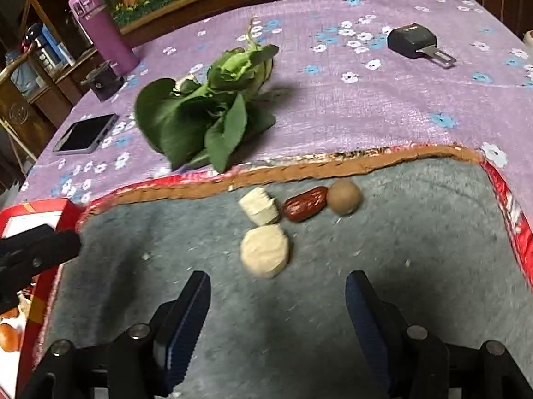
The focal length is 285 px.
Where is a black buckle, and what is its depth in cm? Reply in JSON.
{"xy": [412, 41], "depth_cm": 24.9}
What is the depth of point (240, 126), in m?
0.201
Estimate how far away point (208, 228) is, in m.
0.201
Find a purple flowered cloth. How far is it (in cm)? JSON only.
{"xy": [372, 110], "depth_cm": 23.3}
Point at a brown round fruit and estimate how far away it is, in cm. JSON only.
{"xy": [343, 198], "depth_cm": 16.6}
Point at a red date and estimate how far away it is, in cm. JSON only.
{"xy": [305, 203], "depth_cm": 17.8}
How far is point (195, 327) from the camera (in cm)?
9.2
